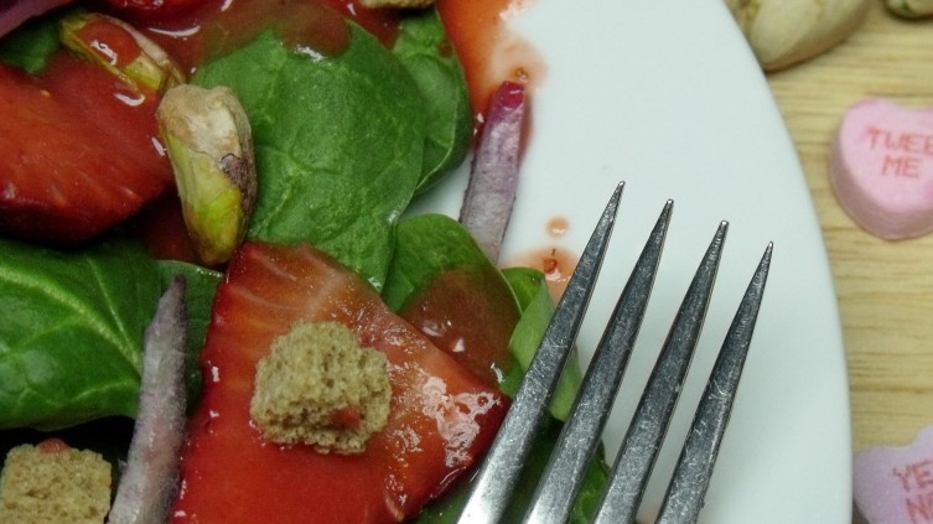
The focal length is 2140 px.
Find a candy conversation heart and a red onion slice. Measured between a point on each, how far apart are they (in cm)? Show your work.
Candy conversation heart: pixel (923, 503), depth ~ 23.5 cm
Red onion slice: pixel (496, 167), depth ~ 22.6 cm
Gap across the image ~ 6.0 cm
Depth gap = 23.5 - 22.6 = 0.9 cm
Straight-line distance = sqrt(gap across the image**2 + depth gap**2) = sqrt(6.0**2 + 0.9**2) = 6.1 cm
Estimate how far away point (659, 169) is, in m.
0.228
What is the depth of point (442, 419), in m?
0.206
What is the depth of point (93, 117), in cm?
21.9
